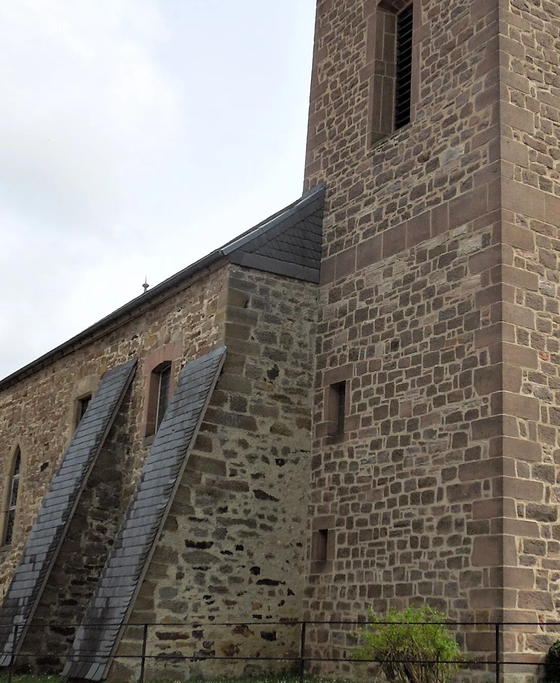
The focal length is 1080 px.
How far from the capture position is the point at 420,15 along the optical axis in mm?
15330

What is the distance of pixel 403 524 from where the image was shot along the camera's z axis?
13157 millimetres

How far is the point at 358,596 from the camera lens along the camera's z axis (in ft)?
44.9

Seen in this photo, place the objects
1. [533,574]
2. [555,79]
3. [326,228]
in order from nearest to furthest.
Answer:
[533,574] < [555,79] < [326,228]

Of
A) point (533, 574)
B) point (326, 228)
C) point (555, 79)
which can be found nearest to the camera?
point (533, 574)

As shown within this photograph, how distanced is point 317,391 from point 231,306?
68.7 inches

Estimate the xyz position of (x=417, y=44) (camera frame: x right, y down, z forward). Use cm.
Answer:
(197, -428, 1526)

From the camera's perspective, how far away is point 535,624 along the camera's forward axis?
10.3 metres

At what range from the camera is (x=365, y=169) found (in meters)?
15.7

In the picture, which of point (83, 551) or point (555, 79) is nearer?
point (555, 79)

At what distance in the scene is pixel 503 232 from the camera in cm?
1254

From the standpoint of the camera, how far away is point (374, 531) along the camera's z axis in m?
13.7

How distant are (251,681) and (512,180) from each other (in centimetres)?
696

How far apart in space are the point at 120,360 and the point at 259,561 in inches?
235

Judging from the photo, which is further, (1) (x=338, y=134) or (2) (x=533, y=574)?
(1) (x=338, y=134)

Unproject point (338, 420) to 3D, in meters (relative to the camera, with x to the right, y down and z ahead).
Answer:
(0.81, 1.08, 15.14)

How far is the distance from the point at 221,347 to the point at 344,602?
374 centimetres

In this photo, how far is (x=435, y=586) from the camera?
40.6 feet

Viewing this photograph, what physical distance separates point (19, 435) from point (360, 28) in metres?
12.7

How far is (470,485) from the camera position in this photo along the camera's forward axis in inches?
479

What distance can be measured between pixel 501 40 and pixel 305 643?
8.26 meters

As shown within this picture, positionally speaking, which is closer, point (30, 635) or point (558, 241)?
point (558, 241)

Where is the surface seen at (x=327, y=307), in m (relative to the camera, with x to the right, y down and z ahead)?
(0.70, -0.49, 15.79)
